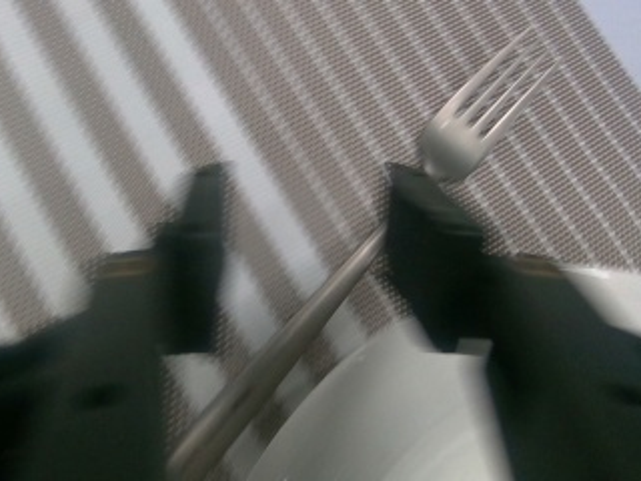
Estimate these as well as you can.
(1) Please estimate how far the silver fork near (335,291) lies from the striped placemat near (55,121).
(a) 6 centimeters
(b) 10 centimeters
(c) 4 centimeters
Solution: b
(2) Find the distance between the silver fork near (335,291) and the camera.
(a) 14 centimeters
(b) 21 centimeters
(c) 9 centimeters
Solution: a
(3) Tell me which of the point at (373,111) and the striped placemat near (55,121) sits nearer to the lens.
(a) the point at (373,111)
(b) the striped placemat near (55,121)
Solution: b
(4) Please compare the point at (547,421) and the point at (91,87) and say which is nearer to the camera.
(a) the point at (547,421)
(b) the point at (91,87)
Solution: a
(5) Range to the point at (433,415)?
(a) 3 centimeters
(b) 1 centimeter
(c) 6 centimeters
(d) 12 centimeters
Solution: d
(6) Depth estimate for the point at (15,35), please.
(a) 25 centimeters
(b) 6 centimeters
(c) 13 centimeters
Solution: c
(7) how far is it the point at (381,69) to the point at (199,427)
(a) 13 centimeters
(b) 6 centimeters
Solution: a
